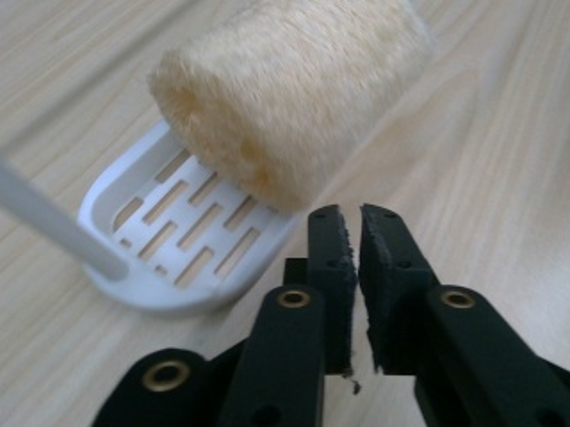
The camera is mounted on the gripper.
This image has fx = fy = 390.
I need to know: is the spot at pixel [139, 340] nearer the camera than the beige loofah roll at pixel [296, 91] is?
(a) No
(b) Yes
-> a
